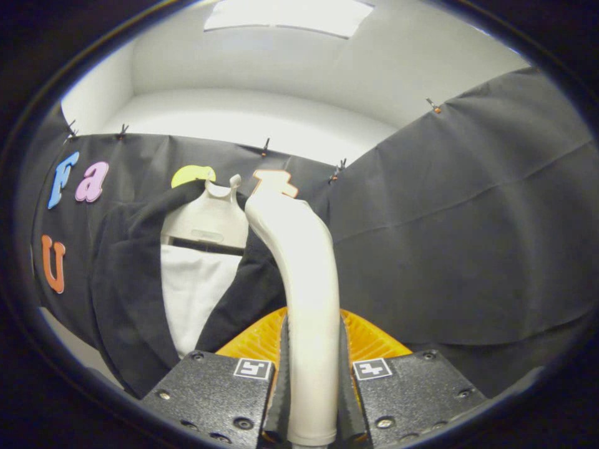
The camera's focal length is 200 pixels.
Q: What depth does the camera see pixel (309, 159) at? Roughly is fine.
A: 101 cm
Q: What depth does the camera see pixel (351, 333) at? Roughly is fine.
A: 10 cm
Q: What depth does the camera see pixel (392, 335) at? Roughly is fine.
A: 41 cm
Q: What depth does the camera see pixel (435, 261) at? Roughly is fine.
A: 38 cm
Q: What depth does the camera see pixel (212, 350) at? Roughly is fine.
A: 18 cm
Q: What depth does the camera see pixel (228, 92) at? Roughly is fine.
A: 170 cm
